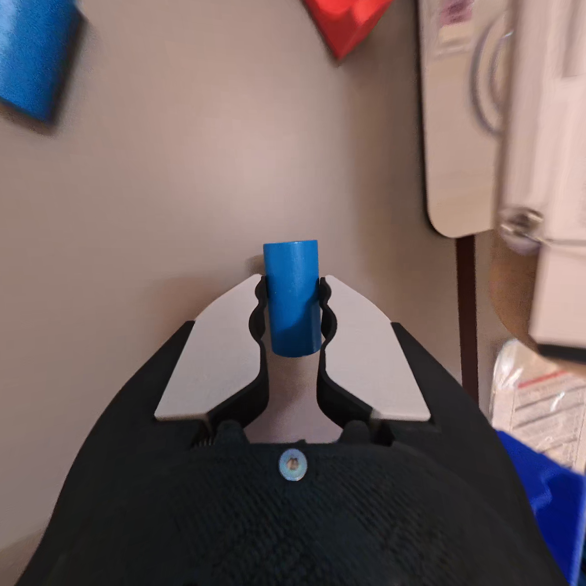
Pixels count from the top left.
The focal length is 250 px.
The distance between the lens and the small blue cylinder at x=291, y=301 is 12.5 cm.
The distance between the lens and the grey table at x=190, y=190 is 15.8 cm.
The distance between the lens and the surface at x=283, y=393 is 20.9 cm.
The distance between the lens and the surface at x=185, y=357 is 7.9 cm.
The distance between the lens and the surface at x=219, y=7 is 14.1 cm.
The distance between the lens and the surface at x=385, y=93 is 17.4 cm.
